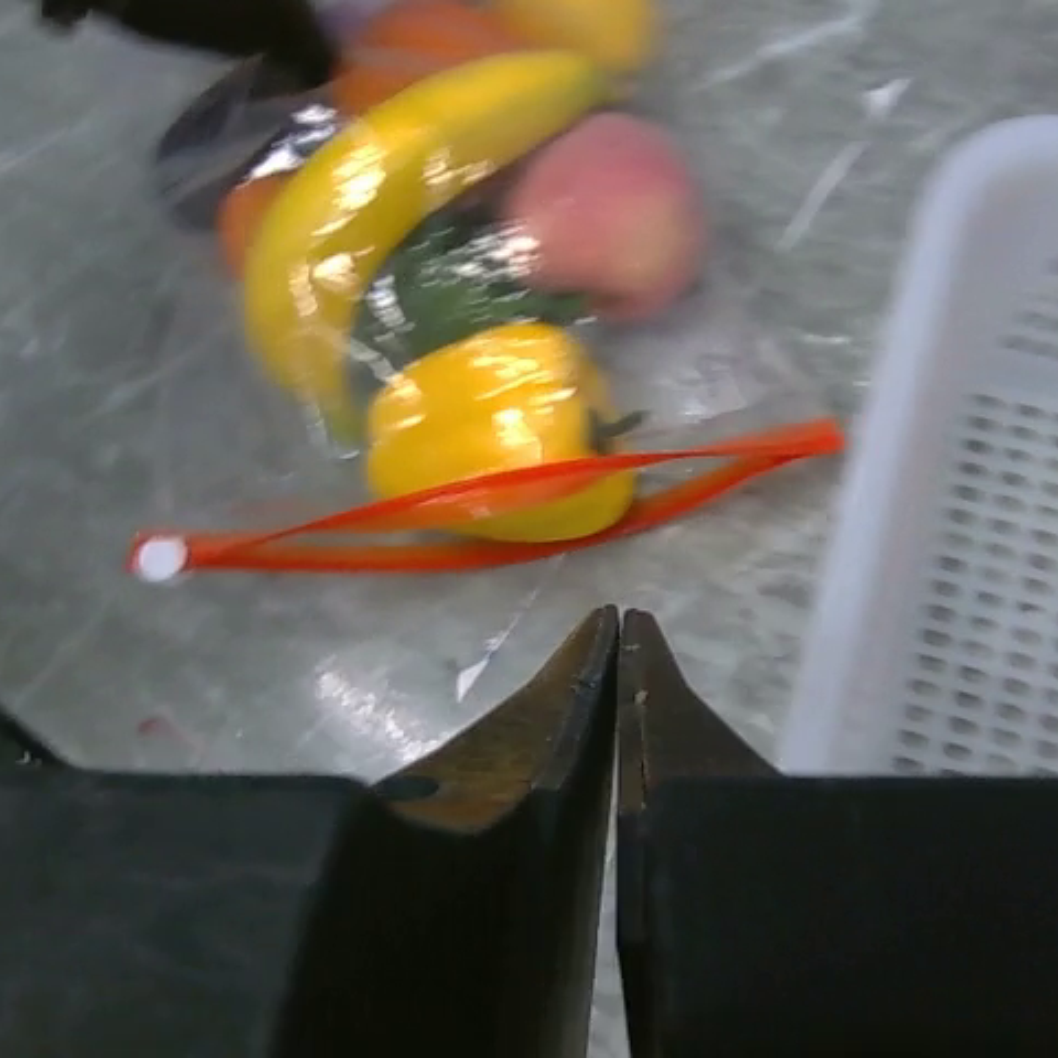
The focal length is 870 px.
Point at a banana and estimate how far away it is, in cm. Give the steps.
Position in the image: (468, 120)
Edge pixels: (268, 373), (514, 53)
Span in pixels = √((514 - 268)² + (373 - 53)²) = 404 px
Physical span ≈ 14.0 cm
Distance = focal length × physical span / span in pixels = 870 × 14.0 / 404 = 30.1 cm
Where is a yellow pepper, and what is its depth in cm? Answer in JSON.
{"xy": [508, 397], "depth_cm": 28.4}
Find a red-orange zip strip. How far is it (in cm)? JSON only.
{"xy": [757, 452], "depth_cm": 33.2}
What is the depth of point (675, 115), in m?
0.373
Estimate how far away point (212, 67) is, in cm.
39.1
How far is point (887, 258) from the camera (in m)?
0.355
